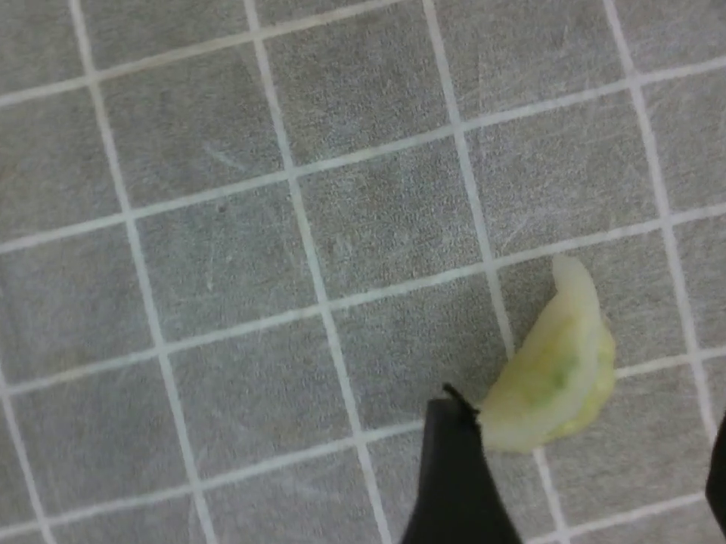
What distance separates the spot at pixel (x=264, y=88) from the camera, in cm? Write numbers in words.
Nineteen centimetres
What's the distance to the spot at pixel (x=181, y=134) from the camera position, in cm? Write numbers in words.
Nineteen centimetres
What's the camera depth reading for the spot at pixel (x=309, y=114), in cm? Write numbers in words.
Nineteen centimetres
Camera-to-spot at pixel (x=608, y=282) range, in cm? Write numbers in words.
Twenty centimetres
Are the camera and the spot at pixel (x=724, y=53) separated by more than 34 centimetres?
No
